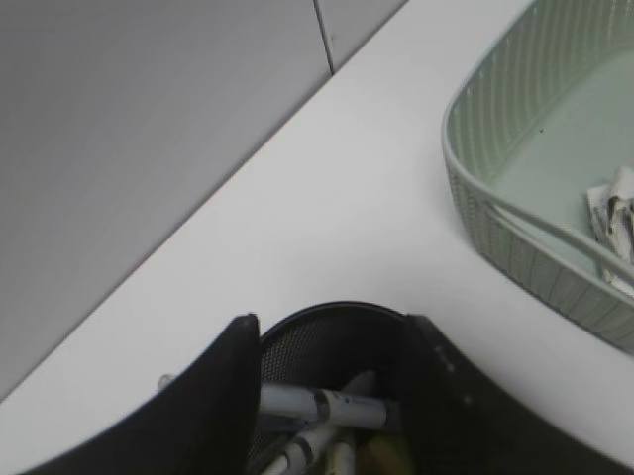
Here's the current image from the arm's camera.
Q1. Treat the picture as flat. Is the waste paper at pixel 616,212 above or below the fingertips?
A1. In the picture, the waste paper at pixel 616,212 is above the fingertips.

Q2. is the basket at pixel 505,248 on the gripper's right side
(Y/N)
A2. Y

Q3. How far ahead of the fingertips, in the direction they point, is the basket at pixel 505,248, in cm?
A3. Something like 8.8 cm.

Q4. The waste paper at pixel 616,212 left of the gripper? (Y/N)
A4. N

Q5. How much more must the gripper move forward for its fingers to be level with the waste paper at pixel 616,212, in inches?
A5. Looks like 4.6 in.

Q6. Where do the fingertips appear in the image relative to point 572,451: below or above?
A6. The fingertips appear above point 572,451 in the image.

